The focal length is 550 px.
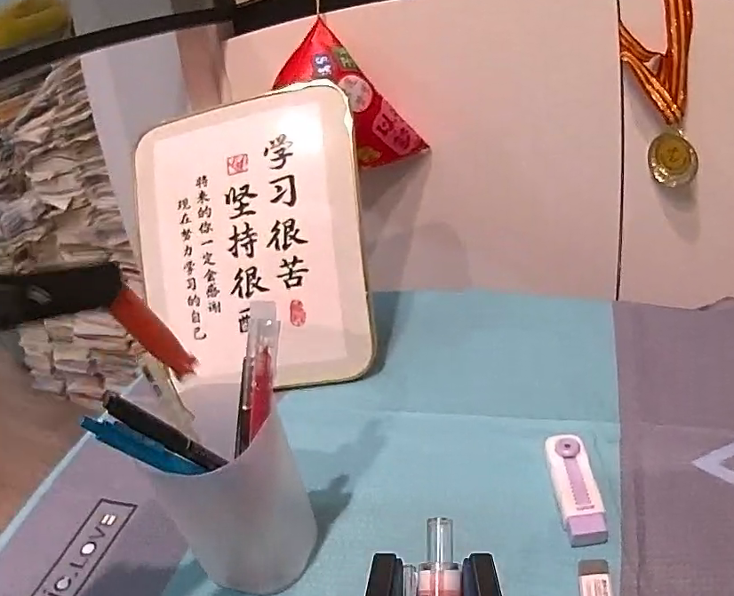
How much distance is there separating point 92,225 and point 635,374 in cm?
107.4

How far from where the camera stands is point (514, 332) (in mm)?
447

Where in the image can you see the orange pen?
(155,332)

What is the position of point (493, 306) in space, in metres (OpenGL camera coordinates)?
(0.114, -0.007, -0.490)

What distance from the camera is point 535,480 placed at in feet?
0.971

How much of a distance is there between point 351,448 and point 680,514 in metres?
0.212

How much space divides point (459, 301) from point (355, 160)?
17.2 cm

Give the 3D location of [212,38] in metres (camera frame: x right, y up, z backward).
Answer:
(-0.224, 0.382, -0.705)

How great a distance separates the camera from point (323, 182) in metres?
0.418

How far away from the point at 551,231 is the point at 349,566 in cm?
49.4

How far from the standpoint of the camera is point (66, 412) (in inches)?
58.42

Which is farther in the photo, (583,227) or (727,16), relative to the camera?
(583,227)

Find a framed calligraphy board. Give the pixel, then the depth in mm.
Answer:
(258, 239), 427 mm

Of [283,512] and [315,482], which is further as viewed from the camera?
[315,482]

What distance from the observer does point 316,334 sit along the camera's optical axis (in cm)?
42.2

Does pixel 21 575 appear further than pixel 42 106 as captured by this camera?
No

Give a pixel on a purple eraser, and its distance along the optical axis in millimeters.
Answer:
(577, 483), 272 millimeters

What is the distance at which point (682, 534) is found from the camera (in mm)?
237

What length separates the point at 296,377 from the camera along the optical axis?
42.4 centimetres

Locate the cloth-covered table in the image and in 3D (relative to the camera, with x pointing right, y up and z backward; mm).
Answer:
(480, 372), at (85, -55, -403)

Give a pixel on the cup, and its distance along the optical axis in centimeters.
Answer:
[249,505], 23.3 centimeters

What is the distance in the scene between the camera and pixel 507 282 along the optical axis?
69.7 cm
